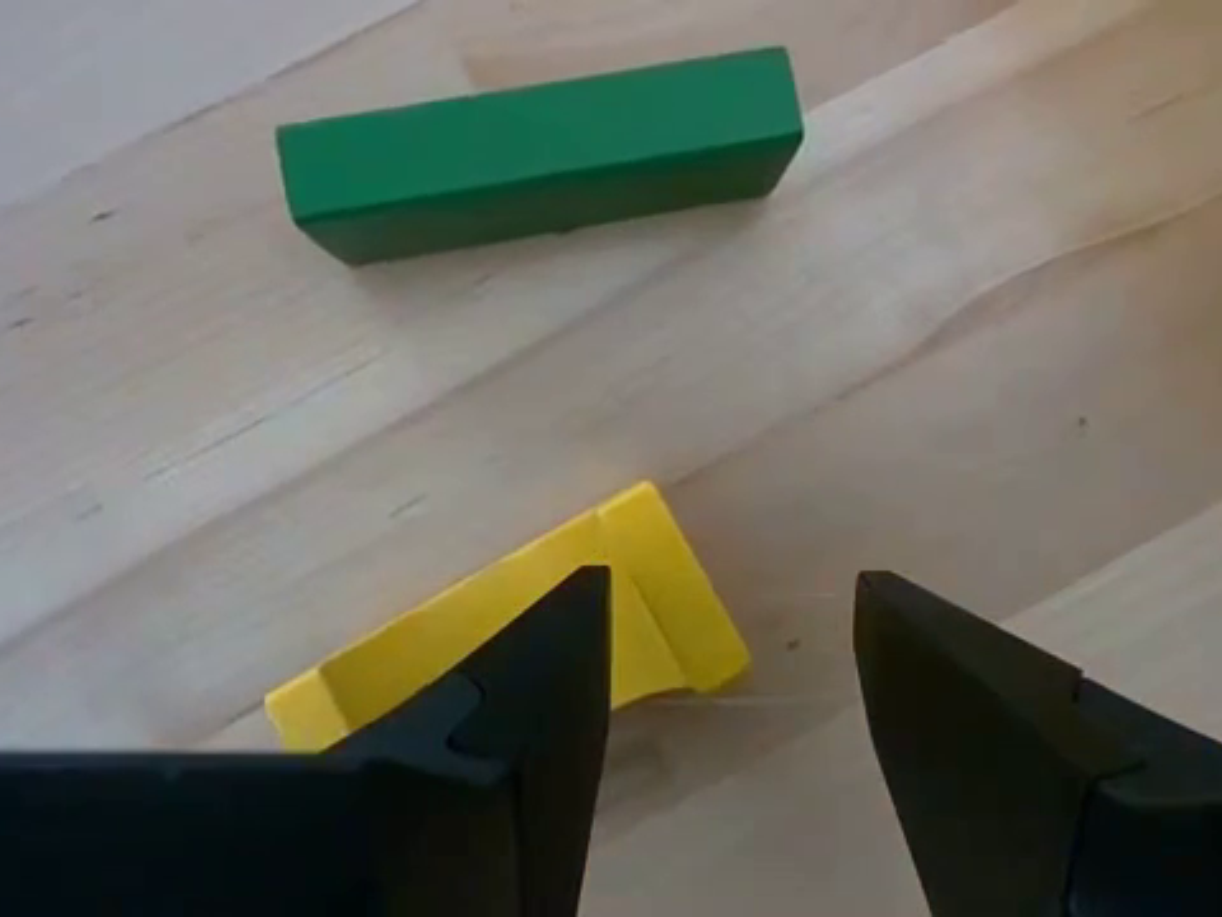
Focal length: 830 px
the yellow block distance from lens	0.122 metres
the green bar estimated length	0.075 metres
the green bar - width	0.024 metres
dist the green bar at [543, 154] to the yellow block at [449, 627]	0.071 metres
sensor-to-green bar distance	0.119 metres
